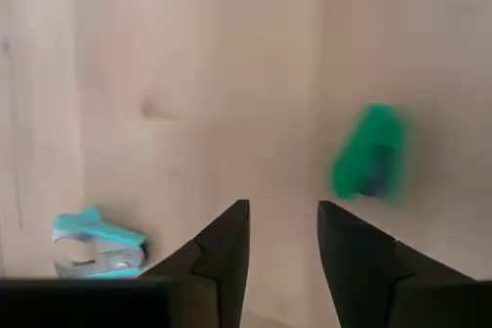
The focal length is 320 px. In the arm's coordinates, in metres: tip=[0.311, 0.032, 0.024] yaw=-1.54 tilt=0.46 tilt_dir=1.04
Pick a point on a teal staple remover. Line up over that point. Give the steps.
Teal staple remover: at (115, 243)
Where the gripper would land: (311, 193)
Offset right in the picture ~ -0.104 m
Offset up in the picture ~ -0.035 m
Picture right, in the arm's axes = (cos(yaw), sin(yaw)) = (cos(-1.54), sin(-1.54)) = (0.031, -1.000)
Picture up, in the arm's axes = (-sin(yaw), cos(yaw)) = (1.000, 0.031)
Move = offset right * picture right + offset up * picture up = -0.104 * (0.031, -1.000) + (-0.035) * (1.000, 0.031) = (-0.038, 0.103) m
Target = tip + move = (0.311, 0.032) + (-0.038, 0.103) = (0.273, 0.135) m
Distance to move = sqrt((-0.038)**2 + 0.103**2) = 0.110 m
Lined up before moving (within 0.02 m)? 0.110 >= 0.02, so no
